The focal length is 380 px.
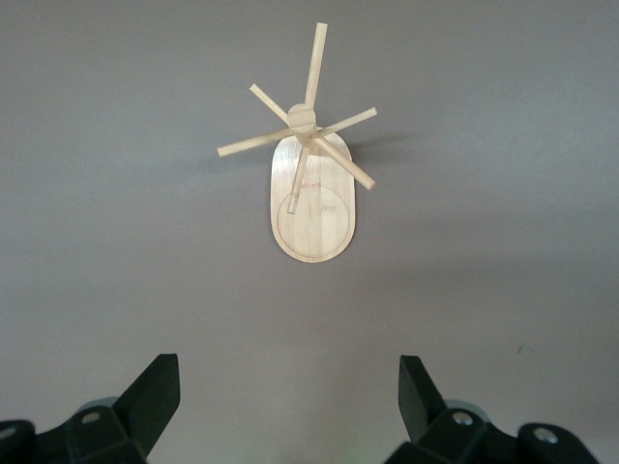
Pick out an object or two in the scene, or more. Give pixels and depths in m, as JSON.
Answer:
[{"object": "rack", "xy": [311, 207], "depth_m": 0.612}]

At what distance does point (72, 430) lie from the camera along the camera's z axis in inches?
3.92

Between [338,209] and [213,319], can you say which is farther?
[213,319]

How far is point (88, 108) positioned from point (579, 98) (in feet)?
2.58

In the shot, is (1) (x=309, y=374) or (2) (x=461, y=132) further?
(1) (x=309, y=374)

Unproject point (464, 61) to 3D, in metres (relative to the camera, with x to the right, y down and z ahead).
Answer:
(0.238, -0.273, 0.581)

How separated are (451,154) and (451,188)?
54 mm

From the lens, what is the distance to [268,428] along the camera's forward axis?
684mm

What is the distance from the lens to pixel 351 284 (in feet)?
2.10

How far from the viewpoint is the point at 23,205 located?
24.94 inches

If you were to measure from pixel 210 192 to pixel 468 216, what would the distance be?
0.43 meters

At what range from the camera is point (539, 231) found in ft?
2.02

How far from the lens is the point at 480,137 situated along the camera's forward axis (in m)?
0.60

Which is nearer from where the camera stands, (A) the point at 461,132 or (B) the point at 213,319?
(A) the point at 461,132

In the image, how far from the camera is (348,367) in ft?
2.17

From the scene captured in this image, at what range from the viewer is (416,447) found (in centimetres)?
8.6

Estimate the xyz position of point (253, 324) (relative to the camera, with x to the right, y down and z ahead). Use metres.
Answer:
(-0.102, 0.154, 0.655)

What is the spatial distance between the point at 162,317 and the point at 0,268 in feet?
0.97
